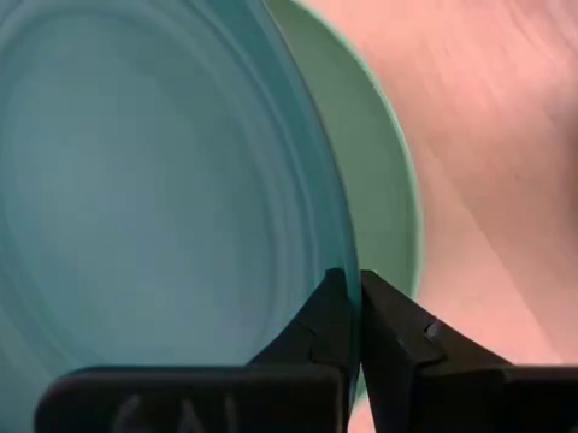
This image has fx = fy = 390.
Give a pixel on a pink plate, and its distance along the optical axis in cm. I don't see the pink plate anywhere in the frame.
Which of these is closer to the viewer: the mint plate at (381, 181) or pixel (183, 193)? Pixel (183, 193)
